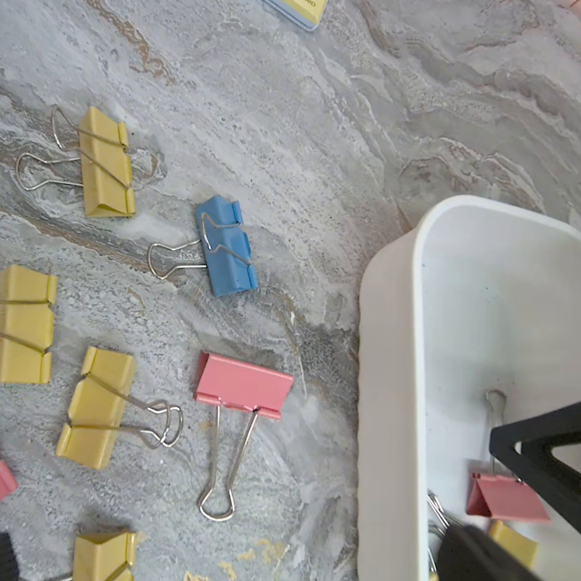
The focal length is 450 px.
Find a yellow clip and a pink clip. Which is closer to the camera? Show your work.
Yellow clip: at (97, 406), depth ≈ 21.4 cm
Pink clip: at (245, 386), depth ≈ 24.3 cm
Depths: 21.4 < 24.3
Closer to the camera: yellow clip
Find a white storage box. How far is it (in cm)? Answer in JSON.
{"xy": [487, 302], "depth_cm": 32.9}
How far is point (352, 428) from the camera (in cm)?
27.5
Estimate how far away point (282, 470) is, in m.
0.26
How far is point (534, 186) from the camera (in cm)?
37.0
